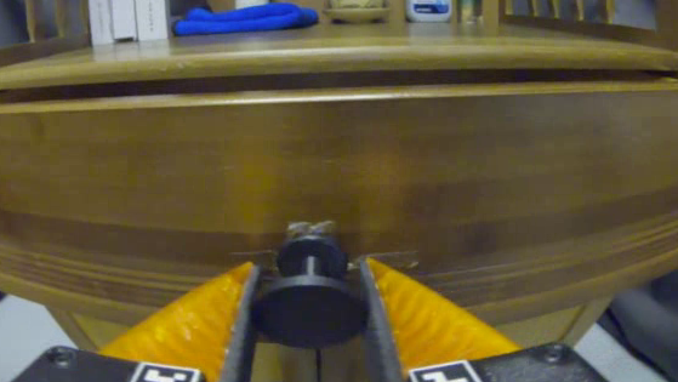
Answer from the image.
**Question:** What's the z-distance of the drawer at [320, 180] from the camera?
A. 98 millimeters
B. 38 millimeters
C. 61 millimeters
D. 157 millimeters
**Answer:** D.

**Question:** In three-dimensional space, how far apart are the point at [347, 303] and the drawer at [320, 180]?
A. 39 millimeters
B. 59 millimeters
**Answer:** B.

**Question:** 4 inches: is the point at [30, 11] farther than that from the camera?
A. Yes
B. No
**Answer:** A.

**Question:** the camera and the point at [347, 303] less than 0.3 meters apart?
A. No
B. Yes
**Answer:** B.

